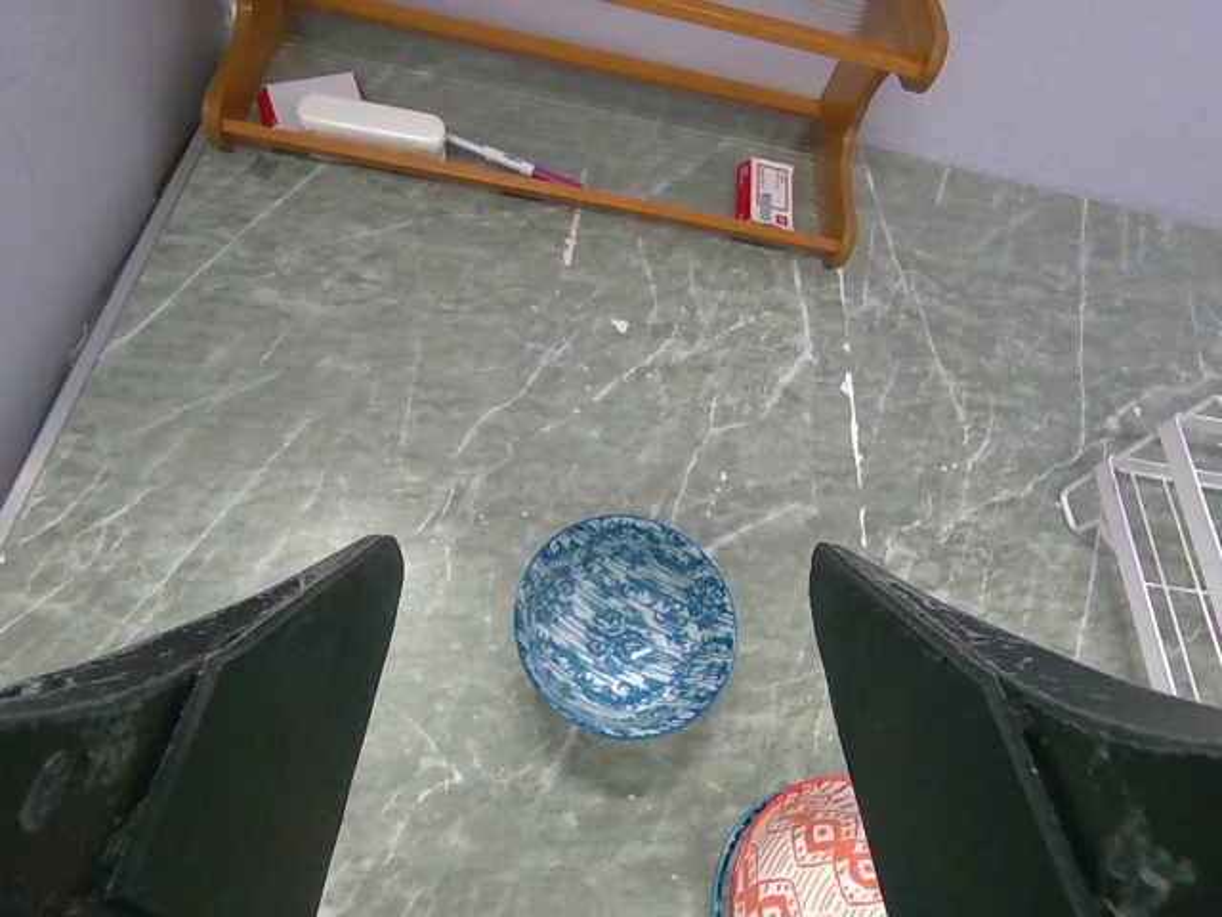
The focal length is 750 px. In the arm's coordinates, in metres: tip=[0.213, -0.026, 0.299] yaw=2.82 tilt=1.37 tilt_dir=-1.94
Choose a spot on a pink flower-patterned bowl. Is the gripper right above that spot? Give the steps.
Pink flower-patterned bowl: pixel (804, 864)
Where the gripper would land: (499, 750)
Error right in the image ≈ 0.136 m
Error up in the image ≈ -0.054 m
Image right, in the arm's axes = (cos(yaw), sin(yaw)) = (cos(2.82), sin(2.82)) = (-0.949, 0.316)
Image up, in the arm's axes = (-sin(yaw), cos(yaw)) = (-0.316, -0.949)
Move = error right · image right + error up · image up = 0.136 · (-0.949, 0.316) + (-0.054) · (-0.316, -0.949) = (-0.112, 0.094) m
Target = tip + move = (0.213, -0.026) + (-0.112, 0.094) = (0.101, 0.068) m
Distance to move = √((-0.112)² + 0.094²) = 0.146 m
Lined up (within 0.02 m)? 0.146 ≥ 0.02, so no
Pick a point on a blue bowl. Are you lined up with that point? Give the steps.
Blue bowl: pixel (625, 631)
Where the gripper would land: (499, 750)
Error right in the image ≈ 0.066 m
Error up in the image ≈ 0.066 m
Image right, in the arm's axes = (cos(yaw), sin(yaw)) = (cos(2.82), sin(2.82)) = (-0.949, 0.316)
Image up, in the arm's axes = (-sin(yaw), cos(yaw)) = (-0.316, -0.949)
Move = error right · image right + error up · image up = 0.066 · (-0.949, 0.316) + 0.066 · (-0.316, -0.949) = (-0.083, -0.042) m
Target = tip + move = (0.213, -0.026) + (-0.083, -0.042) = (0.130, -0.068) m
Distance to move = √((-0.083)² + (-0.042)²) = 0.093 m
Lined up (within 0.02 m)? 0.093 ≥ 0.02, so no
